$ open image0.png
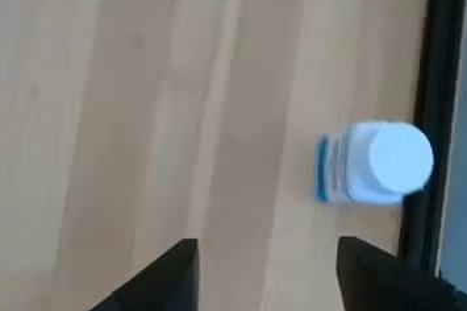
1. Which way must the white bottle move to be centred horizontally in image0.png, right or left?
left
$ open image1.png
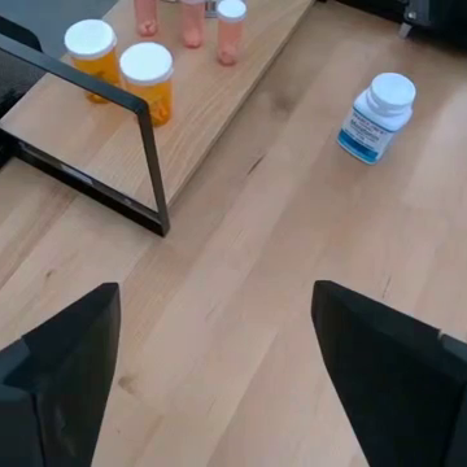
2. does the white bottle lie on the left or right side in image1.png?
right
